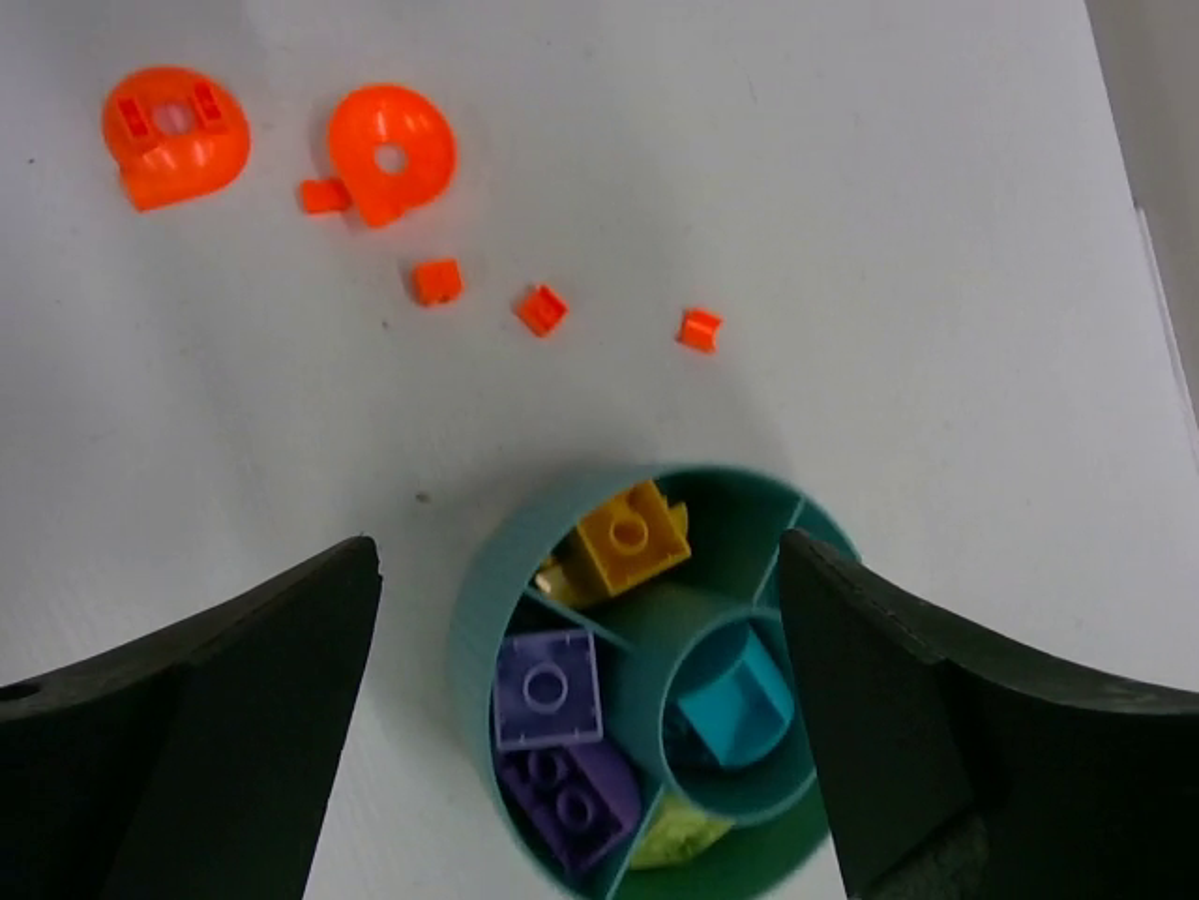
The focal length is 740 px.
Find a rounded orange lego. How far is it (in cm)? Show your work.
Pixel: (177, 130)
Opposite edges: (111, 153), (241, 109)
Size in the image = sqrt((241 - 111)**2 + (153 - 109)**2) = 137 px
Actual size ~ 4.6 cm
Distance = focal length * actual size / size in the image = 740 * 4.6 / 137 = 24.8 cm
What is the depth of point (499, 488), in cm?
31.1
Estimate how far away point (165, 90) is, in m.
0.258
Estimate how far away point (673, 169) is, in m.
0.345
